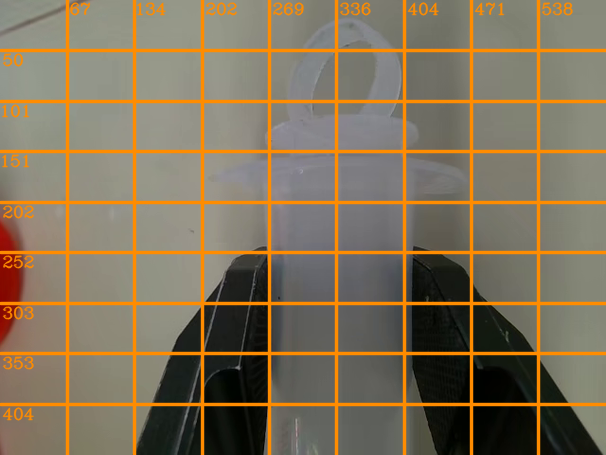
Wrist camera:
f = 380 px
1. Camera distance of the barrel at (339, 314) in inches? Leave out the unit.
3.0
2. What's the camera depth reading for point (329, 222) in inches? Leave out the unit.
3.0
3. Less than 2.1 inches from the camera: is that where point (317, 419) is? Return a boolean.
False
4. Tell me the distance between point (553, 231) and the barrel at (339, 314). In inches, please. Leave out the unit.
2.4
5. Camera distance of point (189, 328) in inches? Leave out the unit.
2.6
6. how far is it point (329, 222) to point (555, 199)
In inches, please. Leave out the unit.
2.4
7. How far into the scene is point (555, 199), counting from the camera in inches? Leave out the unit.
3.7
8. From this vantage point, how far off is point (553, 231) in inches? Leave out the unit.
3.7
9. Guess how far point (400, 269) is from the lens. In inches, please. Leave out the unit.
3.1
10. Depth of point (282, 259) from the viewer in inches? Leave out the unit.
3.2
